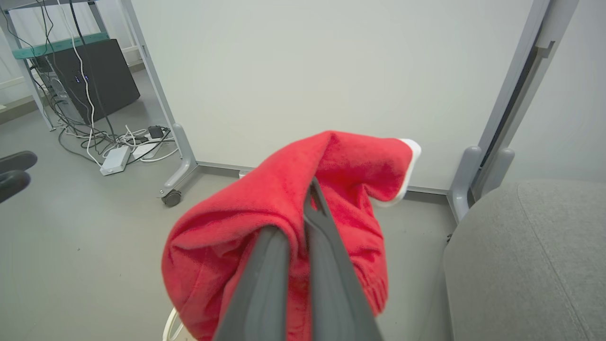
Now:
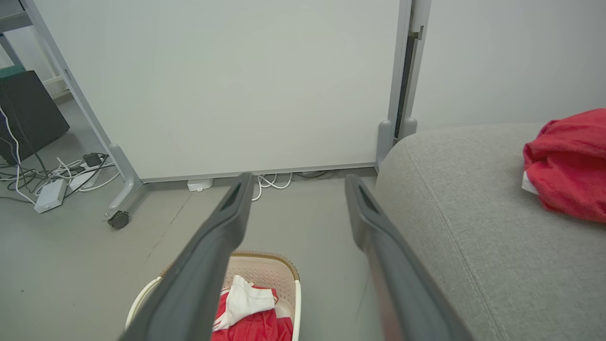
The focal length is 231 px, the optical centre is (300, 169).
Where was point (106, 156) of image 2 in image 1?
[168, 130]
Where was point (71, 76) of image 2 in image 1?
[147, 53]
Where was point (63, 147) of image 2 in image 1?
[132, 114]
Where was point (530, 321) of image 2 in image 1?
out of view
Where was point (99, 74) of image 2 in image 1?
[174, 54]
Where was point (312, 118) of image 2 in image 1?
[386, 130]
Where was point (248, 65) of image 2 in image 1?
[327, 62]
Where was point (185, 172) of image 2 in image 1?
[238, 162]
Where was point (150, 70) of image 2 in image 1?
[223, 56]
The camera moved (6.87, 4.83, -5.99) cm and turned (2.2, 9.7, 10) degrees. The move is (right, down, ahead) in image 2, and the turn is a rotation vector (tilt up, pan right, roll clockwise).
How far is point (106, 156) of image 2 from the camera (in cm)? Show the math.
In image 1: (168, 130)
Lens distortion: small
With the camera's turn undone = (168, 130) rotated by (-2.2, -9.7, -10) degrees = (106, 165)
Parallax in y = 165 - 156 = 9 px, too small to triangulate
Estimated depth ~ 121.2 cm
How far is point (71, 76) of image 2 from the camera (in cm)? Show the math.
In image 1: (147, 53)
Lens distortion: too large to triangulate
Estimated depth ~ 67.4 cm
